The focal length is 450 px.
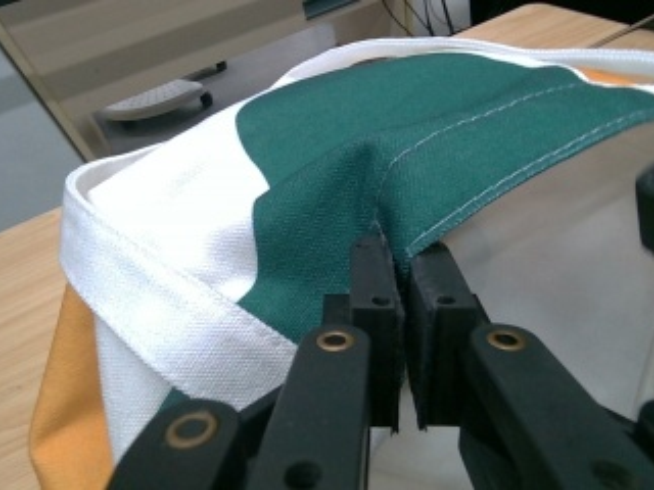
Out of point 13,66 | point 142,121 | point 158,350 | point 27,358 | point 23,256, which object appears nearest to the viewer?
point 158,350

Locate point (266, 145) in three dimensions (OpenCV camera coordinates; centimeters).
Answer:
(-2.0, -3.3, 14.9)

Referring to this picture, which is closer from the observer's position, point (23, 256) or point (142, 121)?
point (23, 256)

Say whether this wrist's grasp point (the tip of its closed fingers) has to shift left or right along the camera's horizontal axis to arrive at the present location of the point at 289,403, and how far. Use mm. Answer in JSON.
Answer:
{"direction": "left", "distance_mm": 20}

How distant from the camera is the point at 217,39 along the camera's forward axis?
137.3 centimetres

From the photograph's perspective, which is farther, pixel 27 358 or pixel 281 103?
pixel 27 358

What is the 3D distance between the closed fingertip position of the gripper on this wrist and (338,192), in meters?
0.025

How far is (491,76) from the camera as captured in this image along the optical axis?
6.17 inches

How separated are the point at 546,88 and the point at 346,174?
0.197 feet

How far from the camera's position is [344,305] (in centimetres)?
8.9

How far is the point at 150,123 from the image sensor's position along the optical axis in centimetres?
188.7

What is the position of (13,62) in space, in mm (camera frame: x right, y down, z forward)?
(-797, -466, 1165)

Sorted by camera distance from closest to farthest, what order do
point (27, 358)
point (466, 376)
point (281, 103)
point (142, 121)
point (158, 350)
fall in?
point (466, 376) < point (158, 350) < point (281, 103) < point (27, 358) < point (142, 121)

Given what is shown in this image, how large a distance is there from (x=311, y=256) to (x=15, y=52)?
140.4cm

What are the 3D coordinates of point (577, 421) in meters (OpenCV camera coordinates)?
(0.030, 0.021, 0.051)

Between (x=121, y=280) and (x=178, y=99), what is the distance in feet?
6.241

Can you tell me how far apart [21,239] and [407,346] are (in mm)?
470

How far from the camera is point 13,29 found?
1143 mm

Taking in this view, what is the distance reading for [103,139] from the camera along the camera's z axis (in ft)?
5.910

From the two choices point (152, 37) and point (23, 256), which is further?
point (152, 37)

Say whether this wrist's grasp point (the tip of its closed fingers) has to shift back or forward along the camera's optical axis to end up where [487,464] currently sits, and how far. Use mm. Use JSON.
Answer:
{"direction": "back", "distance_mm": 46}

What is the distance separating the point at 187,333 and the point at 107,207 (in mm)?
63

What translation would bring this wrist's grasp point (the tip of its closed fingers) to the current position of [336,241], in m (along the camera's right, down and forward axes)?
(-0.013, -0.008, 0.000)

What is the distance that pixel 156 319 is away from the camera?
0.095 metres

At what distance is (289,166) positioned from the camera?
0.439 ft

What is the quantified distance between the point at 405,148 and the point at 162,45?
4.650ft

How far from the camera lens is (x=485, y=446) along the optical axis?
0.224ft
